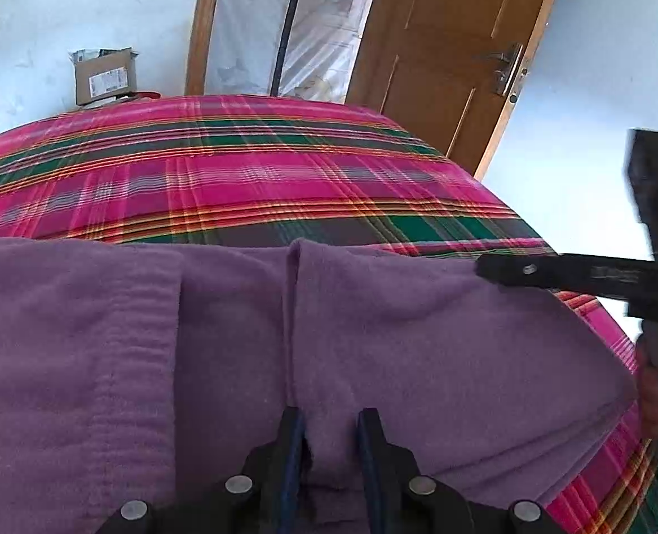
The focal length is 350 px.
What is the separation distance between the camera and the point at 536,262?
175mm

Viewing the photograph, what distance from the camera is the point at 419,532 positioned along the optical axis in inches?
2.19

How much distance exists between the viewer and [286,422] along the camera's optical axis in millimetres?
100

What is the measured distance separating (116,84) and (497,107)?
1167mm

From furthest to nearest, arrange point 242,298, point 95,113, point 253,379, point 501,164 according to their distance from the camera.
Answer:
point 501,164
point 95,113
point 242,298
point 253,379

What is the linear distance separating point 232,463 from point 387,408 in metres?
0.06

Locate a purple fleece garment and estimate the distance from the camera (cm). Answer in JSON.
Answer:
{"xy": [234, 361], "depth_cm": 13.6}

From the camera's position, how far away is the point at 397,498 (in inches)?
2.61

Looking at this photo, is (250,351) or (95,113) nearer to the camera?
(250,351)

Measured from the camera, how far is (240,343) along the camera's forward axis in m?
0.14

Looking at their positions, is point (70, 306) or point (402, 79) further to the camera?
point (402, 79)

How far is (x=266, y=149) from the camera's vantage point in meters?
0.35

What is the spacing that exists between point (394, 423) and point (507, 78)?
1.00 meters

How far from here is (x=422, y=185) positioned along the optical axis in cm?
36.2

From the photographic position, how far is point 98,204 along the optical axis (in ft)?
0.74

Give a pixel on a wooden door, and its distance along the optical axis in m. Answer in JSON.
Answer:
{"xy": [449, 46], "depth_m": 0.973}

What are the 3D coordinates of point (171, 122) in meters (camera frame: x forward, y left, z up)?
(0.399, 0.205, 0.200)

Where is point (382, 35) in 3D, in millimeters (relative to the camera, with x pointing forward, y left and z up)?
(1356, -238, 1115)

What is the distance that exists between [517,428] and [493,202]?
32.5 centimetres
